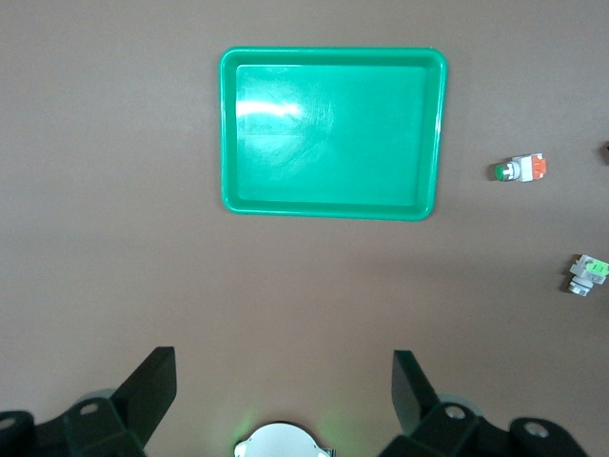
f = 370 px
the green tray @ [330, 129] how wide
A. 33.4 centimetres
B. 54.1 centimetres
A.
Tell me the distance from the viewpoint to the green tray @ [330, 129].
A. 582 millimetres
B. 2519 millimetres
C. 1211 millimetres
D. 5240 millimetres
A.
